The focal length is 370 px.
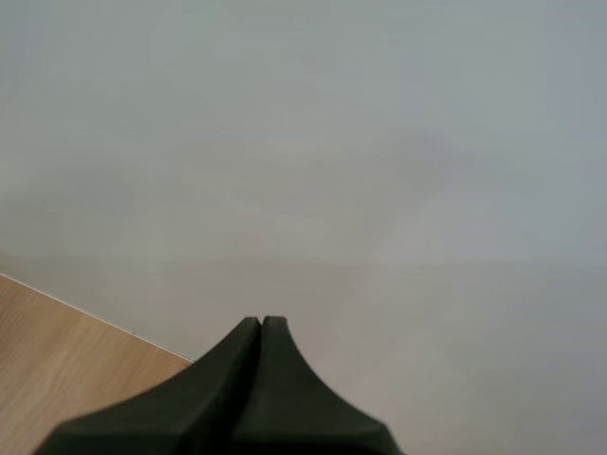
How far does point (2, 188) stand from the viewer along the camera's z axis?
0.986 feet

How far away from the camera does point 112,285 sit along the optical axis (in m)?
0.35

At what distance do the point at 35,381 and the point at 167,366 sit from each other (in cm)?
13.1

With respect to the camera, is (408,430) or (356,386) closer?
(356,386)

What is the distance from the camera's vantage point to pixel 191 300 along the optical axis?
0.33m

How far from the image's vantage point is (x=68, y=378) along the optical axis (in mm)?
394

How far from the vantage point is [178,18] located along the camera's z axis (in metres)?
0.17

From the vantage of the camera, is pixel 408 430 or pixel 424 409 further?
pixel 408 430

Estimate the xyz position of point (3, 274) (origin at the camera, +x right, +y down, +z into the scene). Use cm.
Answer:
(-36.0, 5.1, 43.3)

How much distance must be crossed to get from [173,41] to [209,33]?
0.067 ft

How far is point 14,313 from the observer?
417 mm

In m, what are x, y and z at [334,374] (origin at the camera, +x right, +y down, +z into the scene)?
(0.026, 0.130, 0.331)

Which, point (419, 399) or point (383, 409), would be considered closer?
point (419, 399)

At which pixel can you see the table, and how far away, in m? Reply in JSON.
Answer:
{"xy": [56, 351], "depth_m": 0.406}

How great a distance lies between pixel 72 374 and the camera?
39.7 cm

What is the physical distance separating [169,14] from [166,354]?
375mm

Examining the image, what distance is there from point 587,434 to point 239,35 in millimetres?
365

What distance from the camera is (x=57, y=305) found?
1.421 ft
